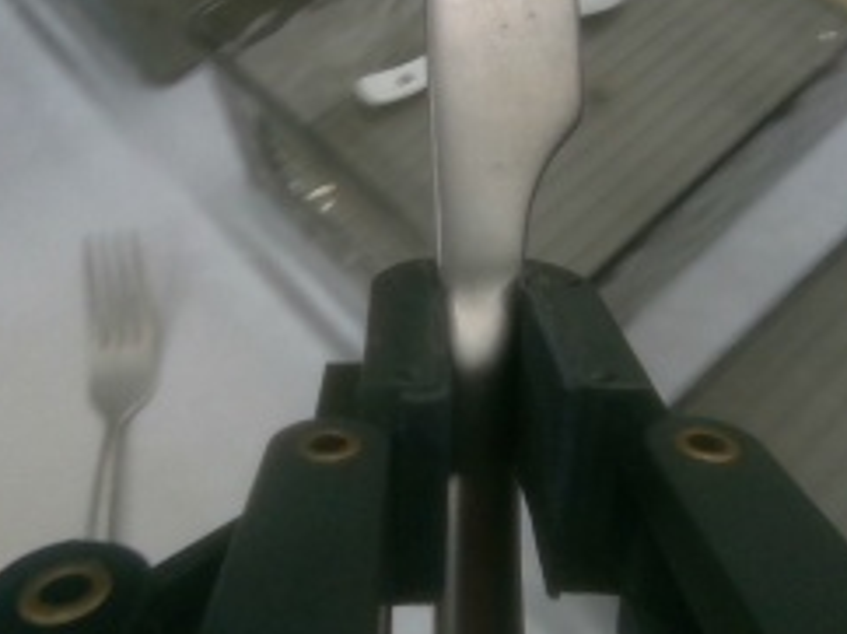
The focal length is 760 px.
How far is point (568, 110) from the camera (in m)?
0.087
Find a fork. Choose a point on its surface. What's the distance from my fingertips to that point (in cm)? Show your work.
Where the fingertips would meet: pixel (468, 328), depth ~ 11.2 cm
Fork: pixel (124, 309), depth ~ 27.5 cm
Forward = object depth - fingertip depth = 27.5 - 11.2 = 16.3 cm
Right of the fingertips ~ -11.1 cm
Down from the fingertips ~ 0.5 cm
Total distance = sqrt(forward**2 + right**2 + down**2) = sqrt(16.3**2 + (-11.1)**2 + 0.5**2) = 19.7 cm
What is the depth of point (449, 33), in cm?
8.7
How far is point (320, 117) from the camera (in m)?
0.313
